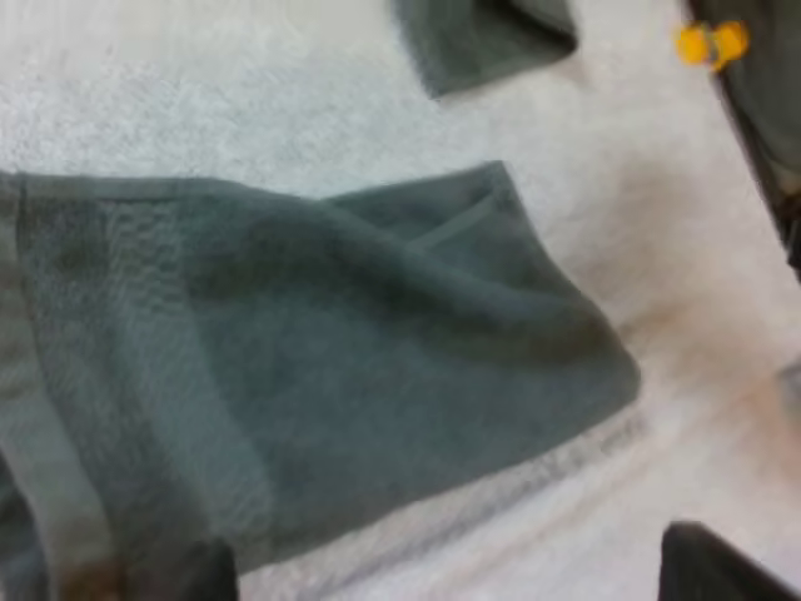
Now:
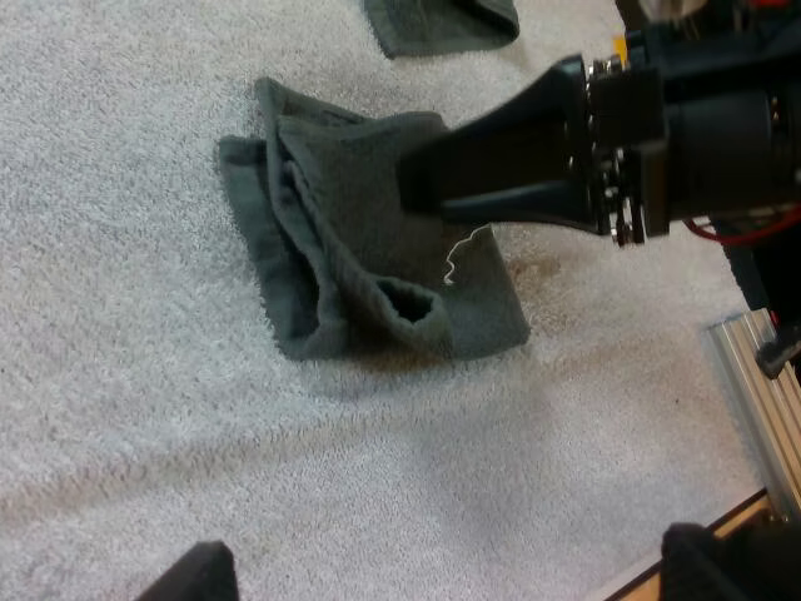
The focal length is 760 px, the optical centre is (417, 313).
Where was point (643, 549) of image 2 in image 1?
out of view
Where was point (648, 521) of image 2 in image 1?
out of view
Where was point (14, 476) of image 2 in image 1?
out of view
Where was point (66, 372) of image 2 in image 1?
out of view
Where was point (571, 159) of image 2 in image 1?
moved
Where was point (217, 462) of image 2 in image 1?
out of view
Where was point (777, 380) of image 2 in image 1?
out of view
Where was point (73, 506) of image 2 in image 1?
out of view
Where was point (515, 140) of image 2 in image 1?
moved
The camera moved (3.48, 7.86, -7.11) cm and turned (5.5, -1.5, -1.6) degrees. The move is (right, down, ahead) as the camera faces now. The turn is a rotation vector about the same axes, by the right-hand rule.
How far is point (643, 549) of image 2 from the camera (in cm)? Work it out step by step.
In image 1: out of view, so can't triangulate
Estimated depth ≈ 47.8 cm
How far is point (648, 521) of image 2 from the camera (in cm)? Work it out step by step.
In image 1: out of view, so can't triangulate
Estimated depth ≈ 49.0 cm
